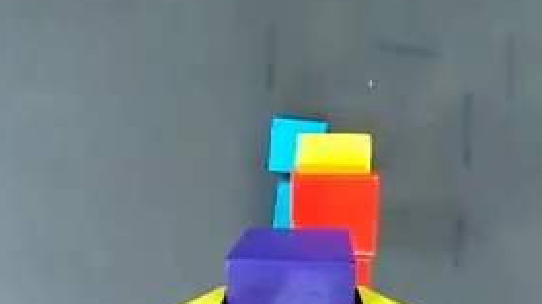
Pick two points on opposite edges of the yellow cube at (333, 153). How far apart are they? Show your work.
Real size ≈ 3.0 cm
Edge pixels: (297, 153), (371, 153)
Size in the image = 371 − 297 = 74 px
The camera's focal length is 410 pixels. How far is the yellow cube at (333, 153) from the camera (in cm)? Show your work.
Depth = focal length × real size ÷ size in the image = 410 × 3.0 ÷ 74 = 16.6 cm
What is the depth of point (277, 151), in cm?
22.5
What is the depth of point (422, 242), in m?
0.26
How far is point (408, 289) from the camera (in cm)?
25.8
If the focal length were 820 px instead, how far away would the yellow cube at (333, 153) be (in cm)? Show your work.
Depth = focal length × real size ÷ size in the image = 820 × 3.0 ÷ 74 = 33.2 cm
